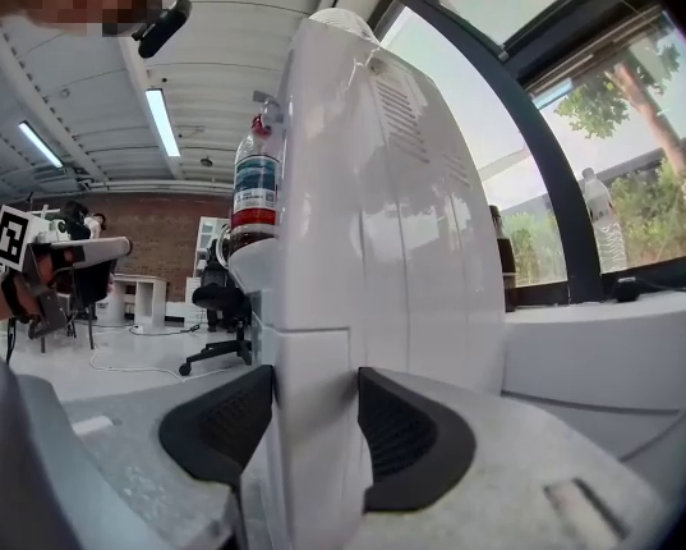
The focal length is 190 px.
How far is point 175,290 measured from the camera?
277.2cm

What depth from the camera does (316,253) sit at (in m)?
0.105

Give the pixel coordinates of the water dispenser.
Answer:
(420, 205)

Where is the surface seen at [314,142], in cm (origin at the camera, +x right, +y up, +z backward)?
(-1.6, 8.8, -11.2)

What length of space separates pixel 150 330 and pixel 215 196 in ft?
9.406

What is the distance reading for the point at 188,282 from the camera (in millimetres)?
2442

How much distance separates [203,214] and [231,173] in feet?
3.300

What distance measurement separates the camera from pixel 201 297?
0.795m

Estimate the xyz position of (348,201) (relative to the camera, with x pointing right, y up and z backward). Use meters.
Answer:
(0.004, 0.046, -0.117)

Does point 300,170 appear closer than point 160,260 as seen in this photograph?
Yes

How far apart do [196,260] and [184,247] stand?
0.480 metres

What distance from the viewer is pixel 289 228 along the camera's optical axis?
101 mm

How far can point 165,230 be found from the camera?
277.9 cm

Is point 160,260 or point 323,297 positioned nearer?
point 323,297

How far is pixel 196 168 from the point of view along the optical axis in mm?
2789

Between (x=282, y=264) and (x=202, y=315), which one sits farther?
(x=202, y=315)

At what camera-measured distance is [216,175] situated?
3156mm

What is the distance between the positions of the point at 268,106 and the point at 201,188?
160.38 inches
